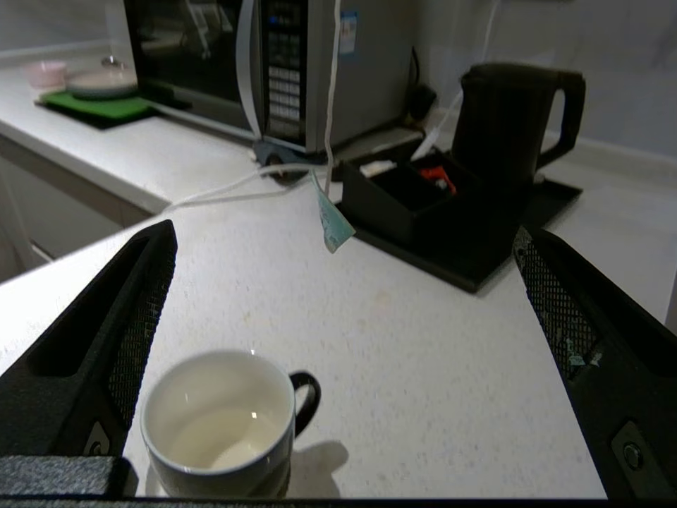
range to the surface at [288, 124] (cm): 75.1
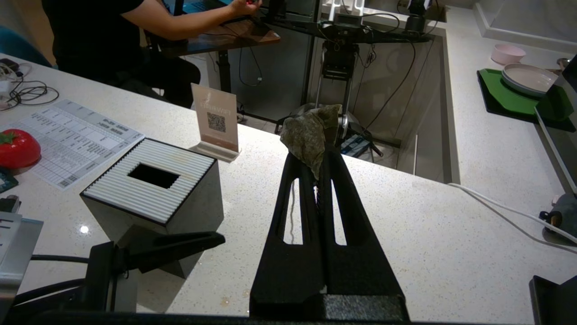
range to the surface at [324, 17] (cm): 137.2
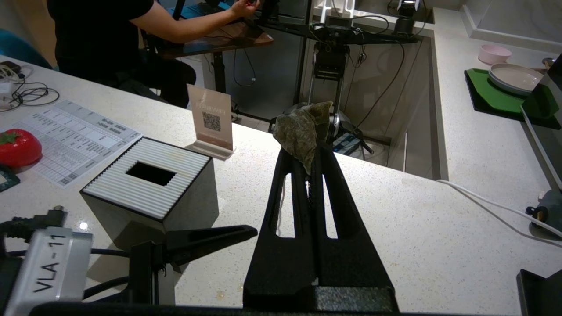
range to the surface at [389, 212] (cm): 56.8
